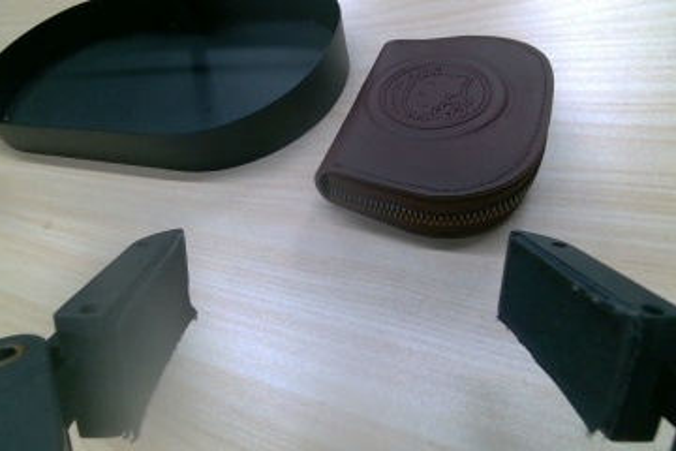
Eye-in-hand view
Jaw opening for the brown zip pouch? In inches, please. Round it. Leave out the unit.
3
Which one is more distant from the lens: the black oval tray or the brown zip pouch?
black oval tray
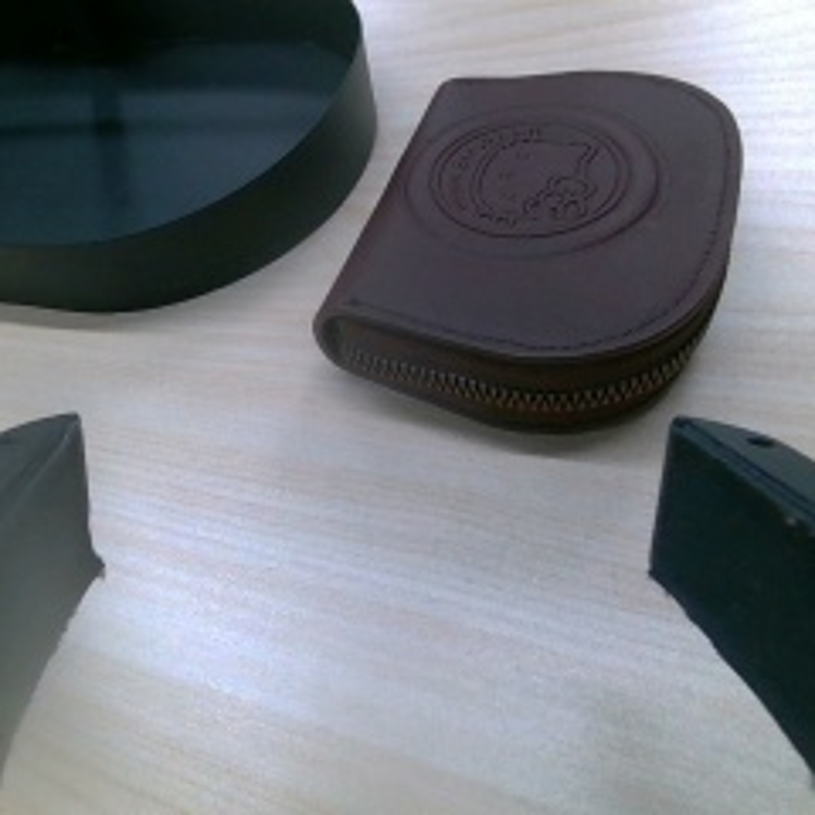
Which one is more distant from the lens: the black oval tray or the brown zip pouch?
black oval tray
